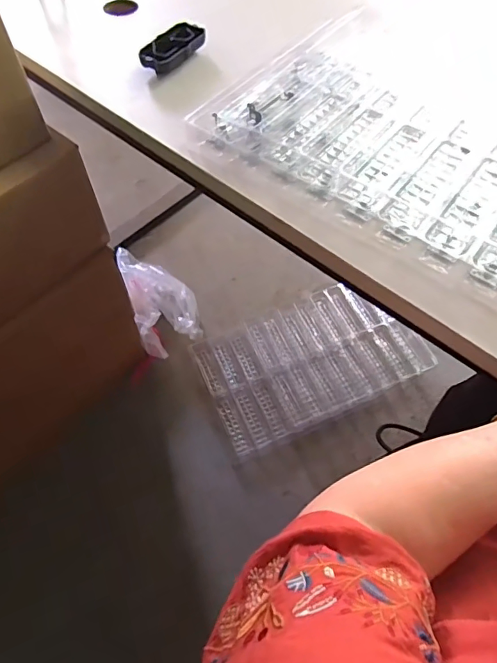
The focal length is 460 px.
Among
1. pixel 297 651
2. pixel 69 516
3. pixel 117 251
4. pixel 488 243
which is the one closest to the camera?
pixel 297 651

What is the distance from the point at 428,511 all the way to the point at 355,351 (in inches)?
36.56

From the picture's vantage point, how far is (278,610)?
0.229 metres

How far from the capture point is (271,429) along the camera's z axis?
1.122 meters

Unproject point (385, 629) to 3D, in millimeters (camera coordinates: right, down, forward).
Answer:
(61, 133, 205)

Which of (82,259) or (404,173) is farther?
(82,259)

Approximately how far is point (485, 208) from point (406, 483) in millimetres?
316

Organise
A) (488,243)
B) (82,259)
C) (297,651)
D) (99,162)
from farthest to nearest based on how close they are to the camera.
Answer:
(99,162)
(82,259)
(488,243)
(297,651)

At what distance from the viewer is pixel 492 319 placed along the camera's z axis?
1.471 ft

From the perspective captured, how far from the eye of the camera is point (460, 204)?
18.97 inches

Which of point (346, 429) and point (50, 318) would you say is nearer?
point (50, 318)

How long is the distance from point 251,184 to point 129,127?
0.634 feet

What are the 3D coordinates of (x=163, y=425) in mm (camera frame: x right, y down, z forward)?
(-208, 230, 1119)

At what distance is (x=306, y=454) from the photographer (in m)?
1.087

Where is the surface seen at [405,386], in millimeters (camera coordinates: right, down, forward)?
(412, 143, 1197)

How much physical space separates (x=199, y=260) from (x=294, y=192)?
2.928 feet

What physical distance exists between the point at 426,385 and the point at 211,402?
56.0 cm

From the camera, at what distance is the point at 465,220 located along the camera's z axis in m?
0.473

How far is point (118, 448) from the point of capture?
41.99 inches

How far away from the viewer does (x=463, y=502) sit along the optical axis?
313 millimetres

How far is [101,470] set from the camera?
3.430 ft

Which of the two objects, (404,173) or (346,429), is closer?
(404,173)

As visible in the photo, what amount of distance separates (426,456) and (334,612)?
6.18 inches
